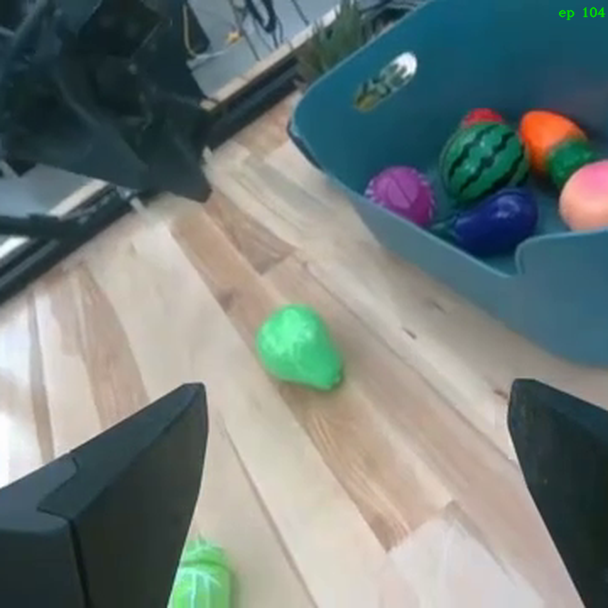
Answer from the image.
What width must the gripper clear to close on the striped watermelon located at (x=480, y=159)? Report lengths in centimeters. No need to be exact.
6 cm.
